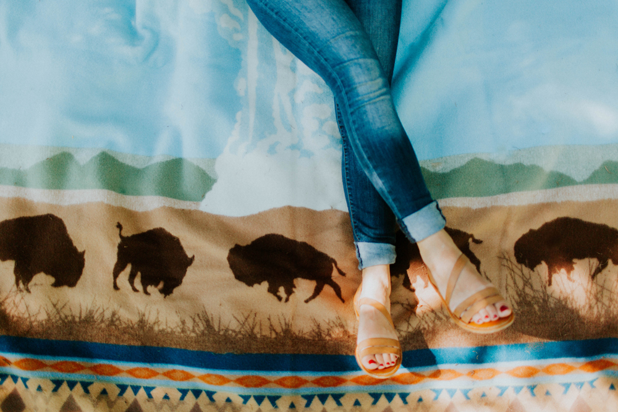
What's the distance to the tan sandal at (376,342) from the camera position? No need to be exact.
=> 89 centimeters
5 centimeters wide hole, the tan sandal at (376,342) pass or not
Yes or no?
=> no
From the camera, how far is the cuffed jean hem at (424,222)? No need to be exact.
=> 82 centimeters
